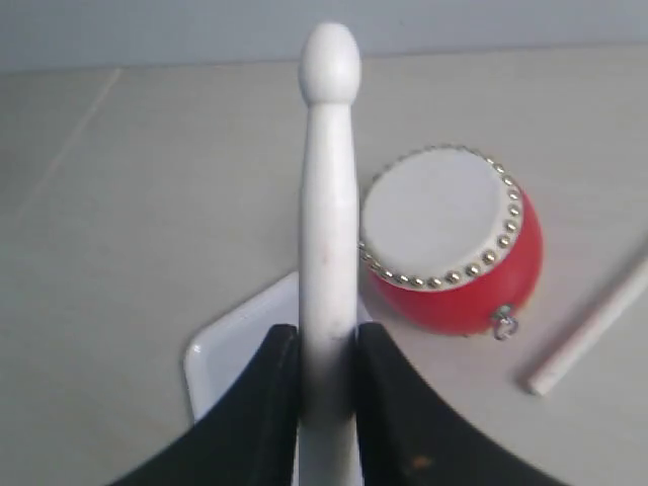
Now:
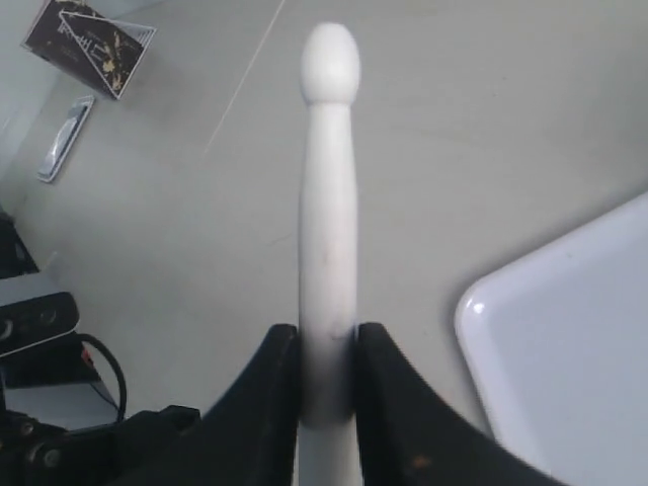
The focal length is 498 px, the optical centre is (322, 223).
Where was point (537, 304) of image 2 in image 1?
[233, 342]
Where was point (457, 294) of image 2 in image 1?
[188, 339]
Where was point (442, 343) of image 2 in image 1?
[177, 374]
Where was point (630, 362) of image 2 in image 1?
hidden
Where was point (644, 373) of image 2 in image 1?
hidden
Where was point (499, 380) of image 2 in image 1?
[204, 392]
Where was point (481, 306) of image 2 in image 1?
[201, 345]
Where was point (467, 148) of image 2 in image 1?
[212, 240]
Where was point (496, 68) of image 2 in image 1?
[236, 188]
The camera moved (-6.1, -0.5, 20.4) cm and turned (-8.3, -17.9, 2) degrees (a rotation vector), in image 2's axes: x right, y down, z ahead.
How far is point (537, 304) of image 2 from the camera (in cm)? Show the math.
In image 1: (233, 342)
Lens distortion: small
Corrected for the turn = (233, 342) rotated by (8.3, 17.9, -2) degrees = (393, 267)
Parallax in x = 393 - 537 = -144 px
Pixels from centre = 393 - 322 = 71 px
Depth = (focal length × move right - pixels from centre × move ahead) / parallax = (498 × (-6.1) - 71 × 20.4) / (-144) = (-3037.8 - 1448.4) / (-144) = -4486.2 / (-144) = 31.2 cm
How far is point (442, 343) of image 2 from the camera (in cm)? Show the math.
In image 1: (177, 374)
Lens distortion: small
Corrected for the turn = (177, 374) rotated by (8.3, 17.9, -2) degrees = (342, 295)
Parallax in x = 342 - 442 = -100 px
Pixels from centre = 342 - 322 = 20 px
Depth = (focal length × move right - pixels from centre × move ahead) / parallax = (498 × (-6.1) - 20 × 20.4) / (-100) = (-3037.8 - 408) / (-100) = -3445.8 / (-100) = 34.5 cm
